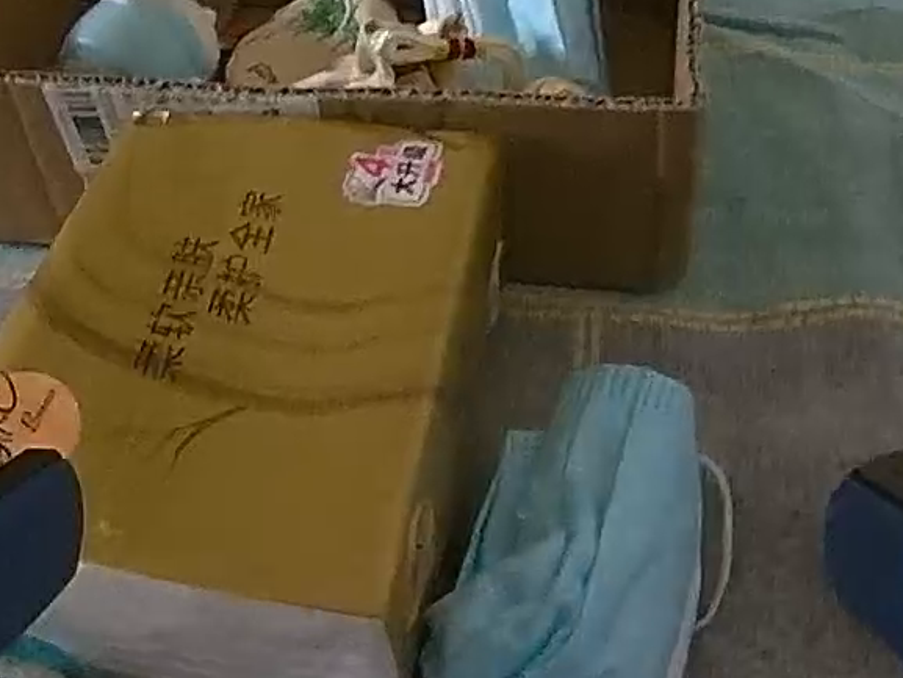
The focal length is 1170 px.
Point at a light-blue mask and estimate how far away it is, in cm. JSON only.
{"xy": [565, 627], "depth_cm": 19.2}
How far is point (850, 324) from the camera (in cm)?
28.6
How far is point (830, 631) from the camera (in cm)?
21.7
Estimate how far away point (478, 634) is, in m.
0.19
